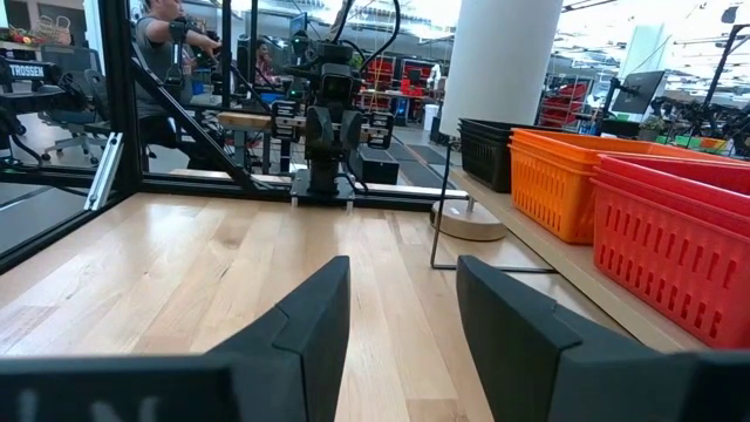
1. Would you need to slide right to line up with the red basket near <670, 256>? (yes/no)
yes
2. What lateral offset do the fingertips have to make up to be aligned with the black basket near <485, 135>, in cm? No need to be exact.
12 cm to the right, approximately.
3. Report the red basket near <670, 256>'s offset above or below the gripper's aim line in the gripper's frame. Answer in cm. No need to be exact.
Go 3 cm down.
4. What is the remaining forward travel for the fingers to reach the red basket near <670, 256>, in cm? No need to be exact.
Still 8 cm.
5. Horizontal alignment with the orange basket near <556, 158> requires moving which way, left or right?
Easy: right.
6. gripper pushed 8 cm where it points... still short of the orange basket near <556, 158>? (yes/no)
yes
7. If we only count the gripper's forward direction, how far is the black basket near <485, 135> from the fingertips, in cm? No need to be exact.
Looks like 34 cm.
